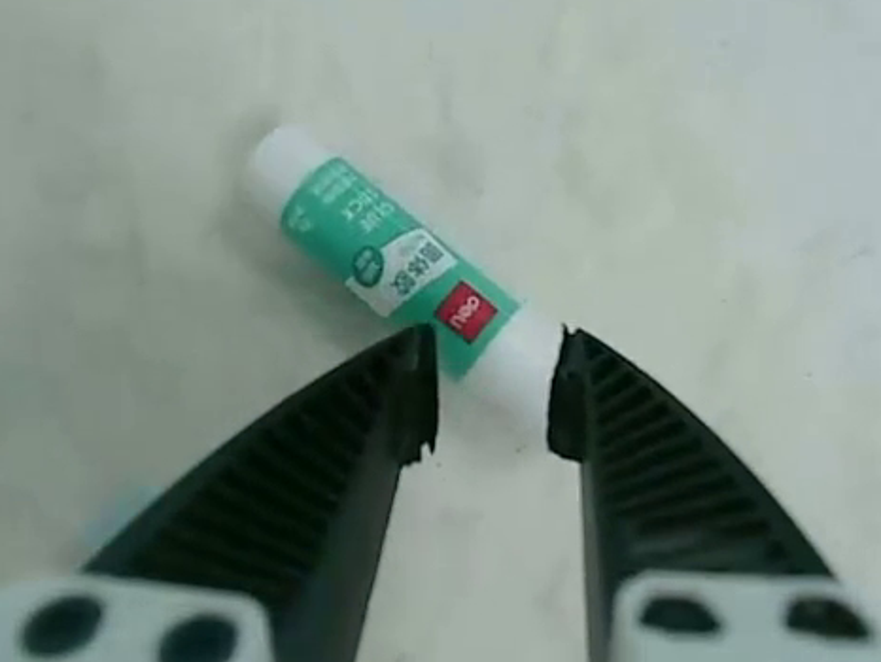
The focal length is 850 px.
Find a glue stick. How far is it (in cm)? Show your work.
Position in the image: (498, 347)
Edges: (382, 315), (441, 237)
Size in the image = √((441 - 382)² + (315 - 237)²) = 98 px
Actual size ≈ 1.9 cm
Distance from the camera = focal length × actual size / size in the image = 850 × 1.9 / 98 = 16.5 cm
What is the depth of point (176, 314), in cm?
18.0
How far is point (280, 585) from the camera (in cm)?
8.2
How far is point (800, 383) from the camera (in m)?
0.188
